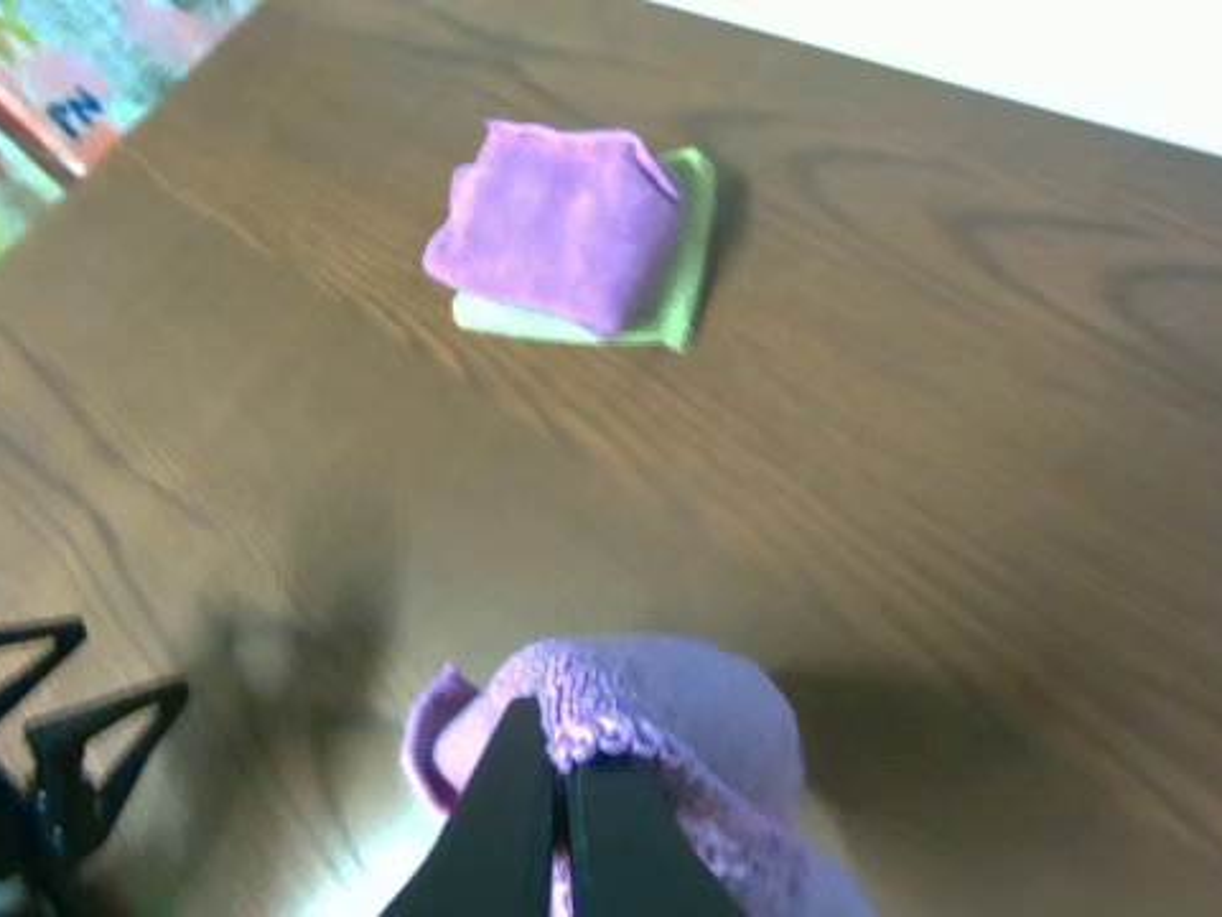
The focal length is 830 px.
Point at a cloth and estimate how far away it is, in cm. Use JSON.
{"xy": [551, 243], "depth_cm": 50.4}
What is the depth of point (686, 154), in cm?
51.6
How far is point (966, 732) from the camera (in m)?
0.384
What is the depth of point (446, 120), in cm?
67.4
